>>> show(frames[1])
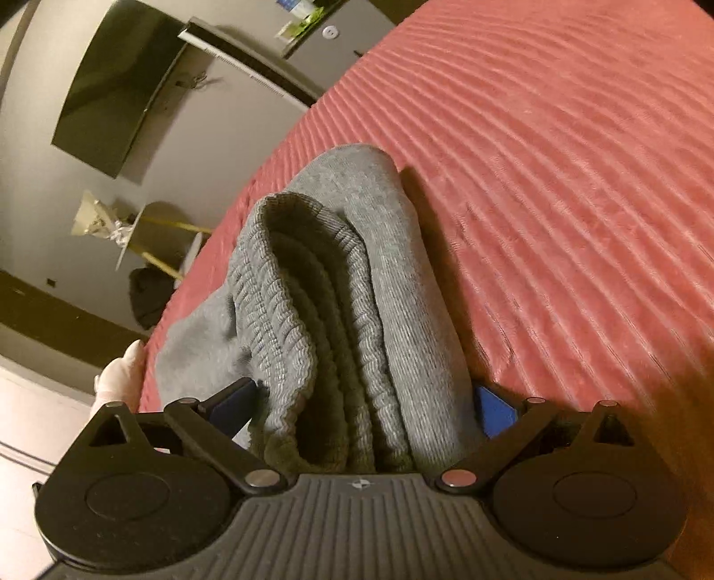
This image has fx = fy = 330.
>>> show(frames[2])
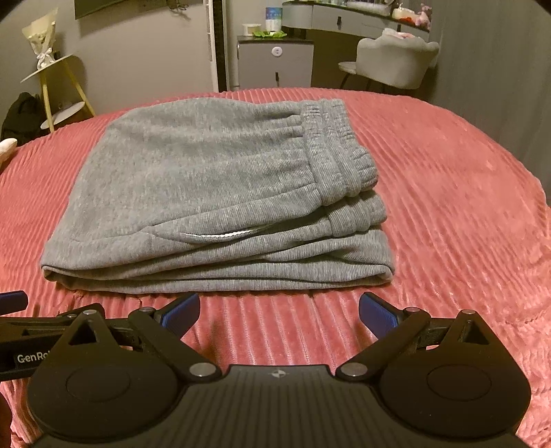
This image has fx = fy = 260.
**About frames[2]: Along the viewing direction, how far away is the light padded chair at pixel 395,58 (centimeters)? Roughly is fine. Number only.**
95

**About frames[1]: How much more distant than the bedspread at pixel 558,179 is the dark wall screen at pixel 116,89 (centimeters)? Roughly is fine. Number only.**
95

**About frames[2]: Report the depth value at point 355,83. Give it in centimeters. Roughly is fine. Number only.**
130

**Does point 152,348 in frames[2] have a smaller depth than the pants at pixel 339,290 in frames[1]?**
Yes.

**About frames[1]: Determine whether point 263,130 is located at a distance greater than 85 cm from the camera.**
Yes.

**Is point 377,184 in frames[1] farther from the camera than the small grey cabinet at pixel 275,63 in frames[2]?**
No.

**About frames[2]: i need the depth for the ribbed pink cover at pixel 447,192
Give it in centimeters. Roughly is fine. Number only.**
28

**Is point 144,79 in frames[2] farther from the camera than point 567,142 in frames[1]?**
Yes.

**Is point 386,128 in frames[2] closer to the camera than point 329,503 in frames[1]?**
No.

